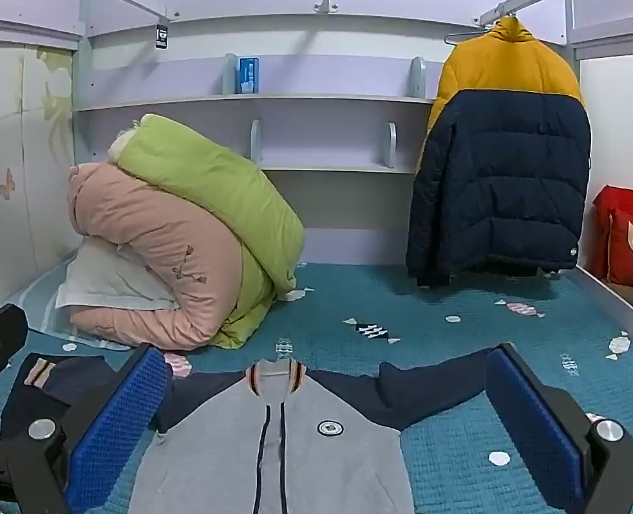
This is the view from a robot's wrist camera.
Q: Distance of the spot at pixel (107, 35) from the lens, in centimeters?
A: I'd say 121.6 cm.
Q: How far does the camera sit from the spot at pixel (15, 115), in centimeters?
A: Maybe 92.3 cm.
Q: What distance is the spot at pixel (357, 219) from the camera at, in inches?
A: Its depth is about 57.0 in.
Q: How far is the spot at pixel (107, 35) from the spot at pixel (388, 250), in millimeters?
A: About 1403 mm, straight-line.
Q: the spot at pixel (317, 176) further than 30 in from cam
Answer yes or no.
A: Yes
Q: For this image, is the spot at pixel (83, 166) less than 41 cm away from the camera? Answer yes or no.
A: No
